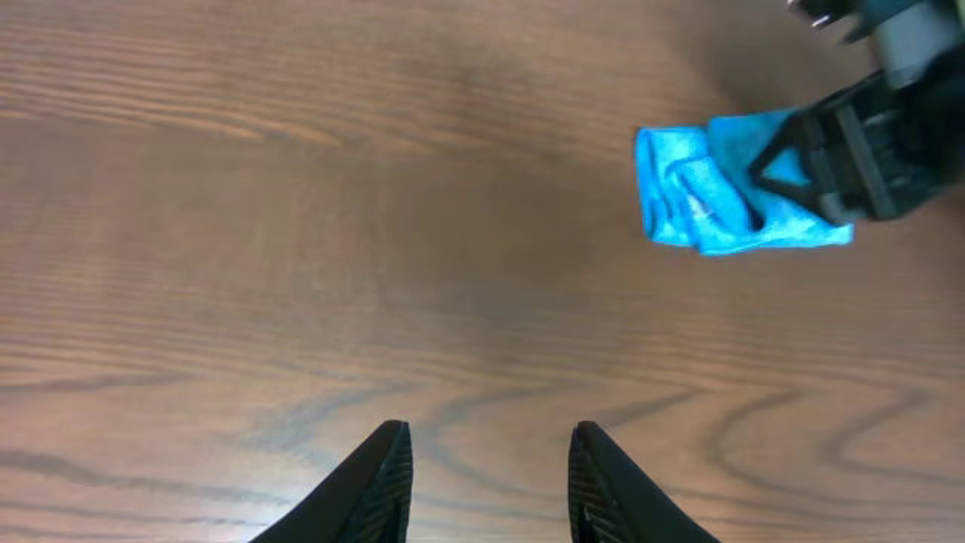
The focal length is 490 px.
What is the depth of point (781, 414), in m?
0.365
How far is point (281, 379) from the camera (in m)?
0.327
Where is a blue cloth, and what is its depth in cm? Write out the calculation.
Pixel: (712, 213)
Endpoints: (737, 118), (750, 249)
Size in pixels = √((750 - 737)² + (249 - 118)²) = 132 px
Actual size ≈ 10.9 cm
Depth = focal length · actual size / size in pixels = 490 · 10.9 / 132 = 40.5 cm
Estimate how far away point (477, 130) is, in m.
0.401
